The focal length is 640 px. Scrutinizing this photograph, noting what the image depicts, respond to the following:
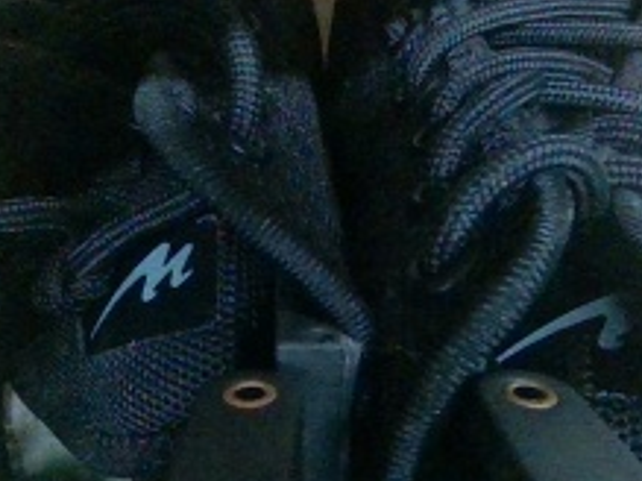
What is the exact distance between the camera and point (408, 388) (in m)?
0.080

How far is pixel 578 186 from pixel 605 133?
0.040 ft

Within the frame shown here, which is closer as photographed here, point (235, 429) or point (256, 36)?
point (235, 429)

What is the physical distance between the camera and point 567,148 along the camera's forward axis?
0.281 ft

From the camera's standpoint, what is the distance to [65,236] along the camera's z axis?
9.3 centimetres

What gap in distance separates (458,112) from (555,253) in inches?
1.05

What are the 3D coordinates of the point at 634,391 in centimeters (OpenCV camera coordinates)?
(4.0, 2.0, 8.3)

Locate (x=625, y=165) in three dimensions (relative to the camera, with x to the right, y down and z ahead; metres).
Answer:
(0.040, -0.010, 0.087)

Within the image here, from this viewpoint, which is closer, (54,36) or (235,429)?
(235,429)

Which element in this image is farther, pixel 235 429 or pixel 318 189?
pixel 318 189

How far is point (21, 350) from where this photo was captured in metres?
0.093

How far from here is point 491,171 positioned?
0.086 metres

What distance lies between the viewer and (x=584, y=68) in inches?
3.88

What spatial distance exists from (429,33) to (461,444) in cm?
6.6

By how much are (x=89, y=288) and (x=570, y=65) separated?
0.258 ft

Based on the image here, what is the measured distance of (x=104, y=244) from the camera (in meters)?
0.091

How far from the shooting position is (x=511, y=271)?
0.080 meters

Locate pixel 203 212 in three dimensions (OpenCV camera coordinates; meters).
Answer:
(-0.017, -0.004, 0.091)

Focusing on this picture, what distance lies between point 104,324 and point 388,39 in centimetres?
7.0

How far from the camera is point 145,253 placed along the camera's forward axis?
0.091 meters

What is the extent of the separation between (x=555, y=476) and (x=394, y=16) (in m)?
0.085
